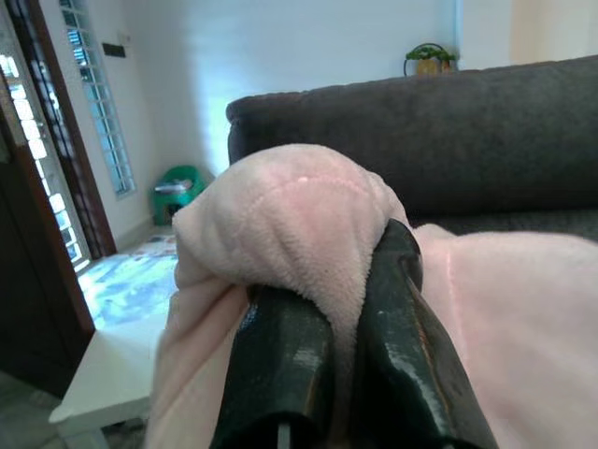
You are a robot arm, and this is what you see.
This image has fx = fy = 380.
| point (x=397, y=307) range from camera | 5.8 cm |
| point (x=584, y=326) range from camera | 9.4 cm |
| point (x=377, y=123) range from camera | 55.0 cm |
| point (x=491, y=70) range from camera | 55.3 cm |
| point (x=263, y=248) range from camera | 6.1 cm |
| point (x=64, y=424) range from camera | 82.8 cm |
